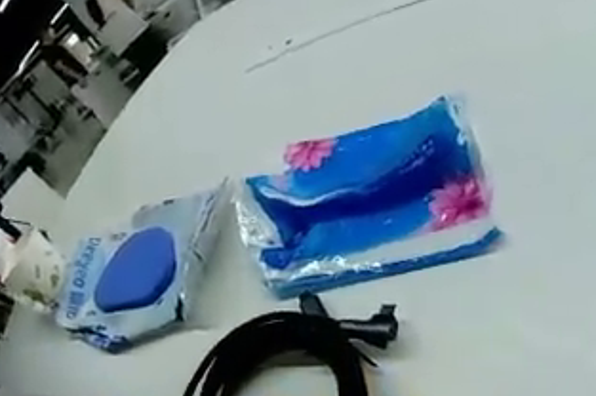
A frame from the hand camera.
Suppose the picture is shown in a mirror. Does the blue-printed bag at column 132, row 277 then appear on the right?
yes

After a top-bottom mirror of this image, would the part of the blue-printed bag at column 132, row 277 sit in the left or right half?
left

